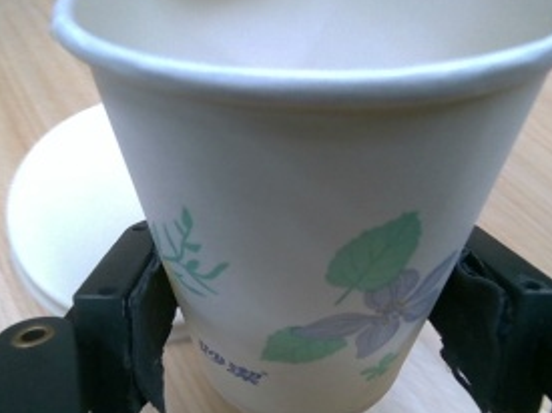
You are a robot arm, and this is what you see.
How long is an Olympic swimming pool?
50 metres
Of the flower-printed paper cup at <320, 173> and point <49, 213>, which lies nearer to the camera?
the flower-printed paper cup at <320, 173>
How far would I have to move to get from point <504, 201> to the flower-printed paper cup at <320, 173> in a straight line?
roughly 6.7 inches
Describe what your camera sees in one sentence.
A white paper cup printed with purple flowers and green leaves sits between two black gripper fingers, above a light wood-grain surface.
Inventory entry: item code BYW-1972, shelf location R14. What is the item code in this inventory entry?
The item code is BYW-1972.
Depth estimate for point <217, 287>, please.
roughly 2.4 inches
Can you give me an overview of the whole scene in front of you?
A white paper cup with a floral print fills most of the view, with a black gripper finger on either side of it. Behind it on the left is a round white object, partly hidden by the cup. The surface underneath has a light wood grain.
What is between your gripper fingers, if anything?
A white paper cup with a floral print is between them.
